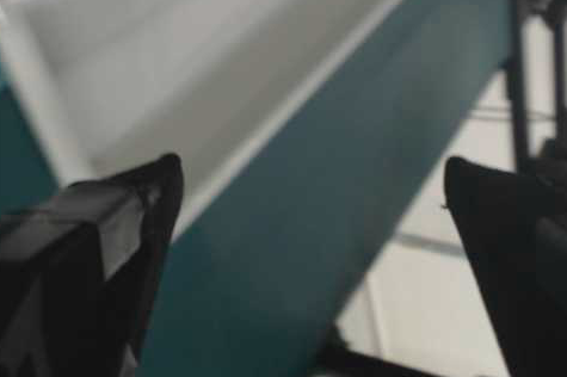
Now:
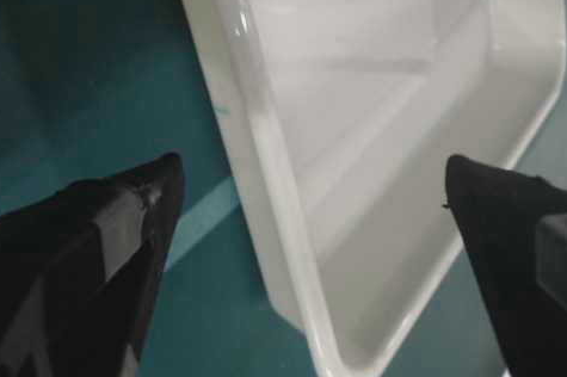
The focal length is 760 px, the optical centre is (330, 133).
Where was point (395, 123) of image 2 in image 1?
[213, 10]
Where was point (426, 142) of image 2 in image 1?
[255, 32]
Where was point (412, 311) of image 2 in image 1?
[206, 191]
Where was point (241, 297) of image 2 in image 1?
[22, 176]
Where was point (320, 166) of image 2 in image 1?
[112, 48]
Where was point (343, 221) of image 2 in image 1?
[148, 105]
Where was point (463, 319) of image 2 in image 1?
[316, 210]
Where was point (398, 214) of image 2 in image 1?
[213, 100]
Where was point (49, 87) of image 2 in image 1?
out of view
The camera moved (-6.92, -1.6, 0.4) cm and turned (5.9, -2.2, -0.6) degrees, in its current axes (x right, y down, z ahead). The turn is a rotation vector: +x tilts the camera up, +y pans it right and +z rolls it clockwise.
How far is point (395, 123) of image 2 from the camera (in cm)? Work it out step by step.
Match in image 1: (213, 10)
Lens distortion: small
Without the rotation = (213, 10) rotated by (-5.9, 2.2, 0.6) degrees = (245, 89)
Parallax in x = 245 - 395 = -150 px
Pixels from centre = 245 - 330 = -85 px
Depth = (focal length × move right - pixels from centre × move ahead) / parallax = (760 × (-6.92) - (-85) × 0.4) / (-150) = (-5259.2 - (-34)) / (-150) = -5225.2 / (-150) = 34.8 cm
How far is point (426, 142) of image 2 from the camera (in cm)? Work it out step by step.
Match in image 1: (255, 32)
Lens distortion: small
Without the rotation = (255, 32) rotated by (-5.9, 2.2, 0.6) degrees = (286, 110)
Parallax in x = 286 - 426 = -140 px
Pixels from centre = 286 - 330 = -44 px
Depth = (focal length × move right - pixels from centre × move ahead) / parallax = (760 × (-6.92) - (-44) × 0.4) / (-140) = (-5259.2 - (-17.6)) / (-140) = -5241.6 / (-140) = 37.4 cm
